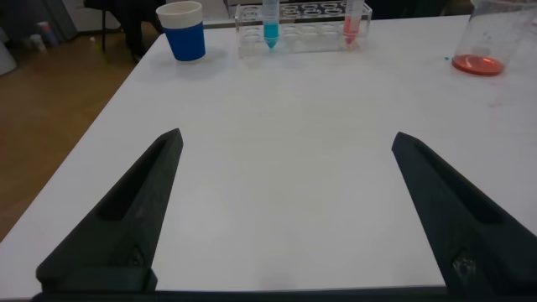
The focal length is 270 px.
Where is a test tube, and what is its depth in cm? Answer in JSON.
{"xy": [271, 40], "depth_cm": 49.9}
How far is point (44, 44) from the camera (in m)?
2.57
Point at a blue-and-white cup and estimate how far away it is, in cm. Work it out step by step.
Position in the image: (179, 30)
Opposite edges: (165, 33), (202, 29)
Size in pixels = √((202 - 165)² + (33 - 29)²) = 37 px
Physical size ≈ 6.3 cm
Distance from the camera = focal length · physical size / size in pixels = 270 · 6.3 / 37 = 46.0 cm
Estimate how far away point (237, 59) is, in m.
0.51
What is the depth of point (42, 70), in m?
2.20
